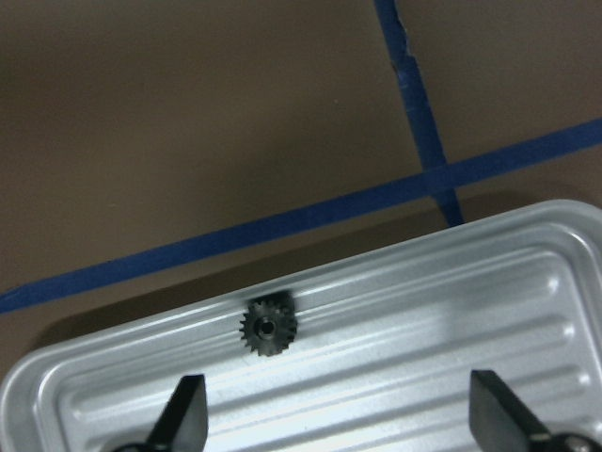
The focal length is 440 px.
**camera to the spot at pixel x=462, y=277 distance pls
Roughly is fine.**
Roughly 0.17m

**Please determine how far apart the spot at pixel x=134, y=158 and the spot at pixel x=263, y=234 are. Roughly is fine.**
Roughly 0.07m

**The spot at pixel x=237, y=51 is how far from the camera? Roughly is fine.**
Roughly 0.19m

**How far does the camera sit from the spot at pixel x=263, y=234? Roughly is fine.**
Roughly 0.18m

**What's the camera depth reading for the spot at pixel x=134, y=158? Roughly is fine.**
Roughly 0.19m

